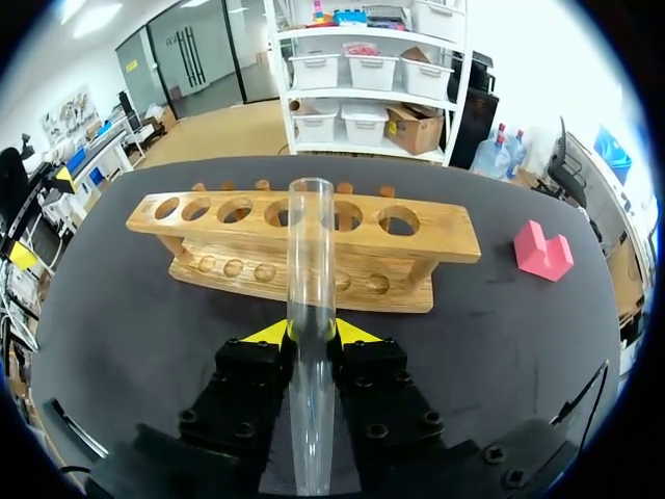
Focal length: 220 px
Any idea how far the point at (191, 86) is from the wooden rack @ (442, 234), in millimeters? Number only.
4064
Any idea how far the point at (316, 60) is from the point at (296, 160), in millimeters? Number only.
1113
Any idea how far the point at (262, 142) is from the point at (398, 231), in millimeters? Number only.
2003
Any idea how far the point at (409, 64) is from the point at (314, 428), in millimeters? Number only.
1402
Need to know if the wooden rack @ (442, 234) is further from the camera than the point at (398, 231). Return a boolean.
false
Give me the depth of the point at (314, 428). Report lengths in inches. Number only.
2.9
